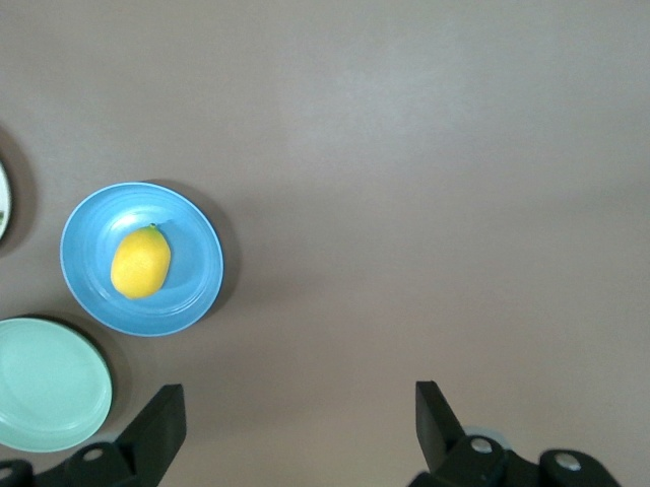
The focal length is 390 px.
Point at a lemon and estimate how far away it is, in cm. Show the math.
Location: (143, 256)
Endpoints: (127, 297), (156, 226)
Size in pixels = √((156 − 127)² + (297 − 226)²) = 77 px
Actual size ≈ 9.3 cm
Depth = focal length × actual size ÷ size in pixels = 390 × 9.3 ÷ 77 = 47.1 cm
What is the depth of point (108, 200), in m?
0.48
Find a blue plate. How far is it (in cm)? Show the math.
Location: (120, 208)
Endpoints: (61, 259), (222, 259)
Size in pixels = 222 − 61 = 161 px
Actual size ≈ 20.0 cm
Depth = focal length × actual size ÷ size in pixels = 390 × 20.0 ÷ 161 = 48.4 cm
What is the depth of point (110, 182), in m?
0.49
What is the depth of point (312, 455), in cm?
59.4
